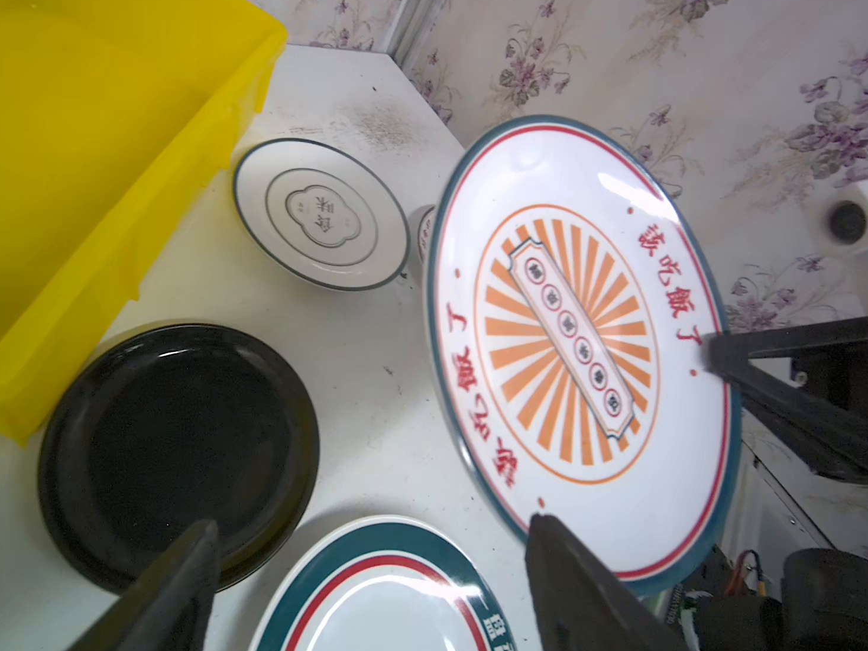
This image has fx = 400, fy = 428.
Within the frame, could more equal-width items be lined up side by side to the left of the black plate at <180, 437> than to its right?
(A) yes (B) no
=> (B) no
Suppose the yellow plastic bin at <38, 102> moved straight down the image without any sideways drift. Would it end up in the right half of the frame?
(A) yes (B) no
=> (B) no
